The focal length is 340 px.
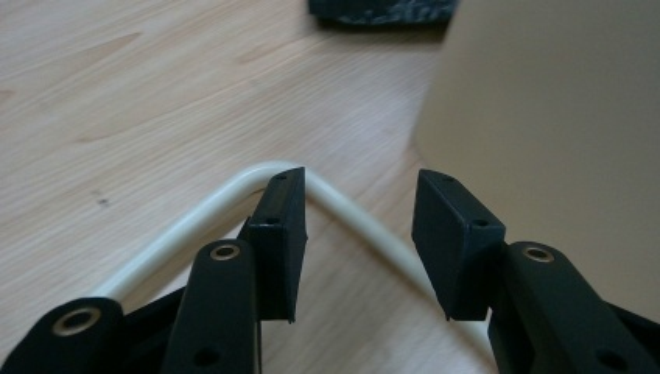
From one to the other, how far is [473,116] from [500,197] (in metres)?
0.04

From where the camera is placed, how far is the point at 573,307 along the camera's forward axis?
5.6cm

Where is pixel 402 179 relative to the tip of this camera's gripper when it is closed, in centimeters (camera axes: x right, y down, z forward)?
(2.6, -1.1, 5.3)

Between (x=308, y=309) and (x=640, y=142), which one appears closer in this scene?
(x=640, y=142)

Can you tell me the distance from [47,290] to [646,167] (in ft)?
0.70

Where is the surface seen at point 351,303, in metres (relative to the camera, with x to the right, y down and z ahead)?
(0.009, 0.049, 0.142)

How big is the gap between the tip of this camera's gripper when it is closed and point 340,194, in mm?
45

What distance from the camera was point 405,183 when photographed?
0.17m

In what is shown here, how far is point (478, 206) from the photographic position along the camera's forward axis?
0.266 feet

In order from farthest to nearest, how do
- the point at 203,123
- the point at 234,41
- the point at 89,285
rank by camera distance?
the point at 234,41, the point at 203,123, the point at 89,285

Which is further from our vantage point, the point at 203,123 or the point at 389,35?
the point at 389,35

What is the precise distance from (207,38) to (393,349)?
193mm

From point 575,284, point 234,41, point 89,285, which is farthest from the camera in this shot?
point 234,41

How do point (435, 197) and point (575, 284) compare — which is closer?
point (575, 284)

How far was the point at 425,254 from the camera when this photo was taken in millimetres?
97

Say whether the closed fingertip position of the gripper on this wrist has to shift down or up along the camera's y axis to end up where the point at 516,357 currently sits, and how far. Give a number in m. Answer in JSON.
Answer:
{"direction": "down", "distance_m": 0.026}

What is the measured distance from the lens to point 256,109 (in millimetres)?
180

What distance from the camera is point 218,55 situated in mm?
194

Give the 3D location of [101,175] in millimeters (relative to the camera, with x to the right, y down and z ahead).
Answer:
(-109, -6, 161)

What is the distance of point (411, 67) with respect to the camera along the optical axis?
0.20m

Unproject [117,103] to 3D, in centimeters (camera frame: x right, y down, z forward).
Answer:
(-11.3, -4.4, 17.8)

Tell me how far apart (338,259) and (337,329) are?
2.9 centimetres

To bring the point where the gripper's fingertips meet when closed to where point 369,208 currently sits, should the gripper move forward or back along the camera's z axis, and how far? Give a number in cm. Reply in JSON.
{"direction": "forward", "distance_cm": 4.6}

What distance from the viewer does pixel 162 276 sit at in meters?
0.14

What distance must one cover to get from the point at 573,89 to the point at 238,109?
0.14m

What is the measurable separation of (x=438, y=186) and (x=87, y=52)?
20.9 centimetres

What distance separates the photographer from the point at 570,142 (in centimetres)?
10.5
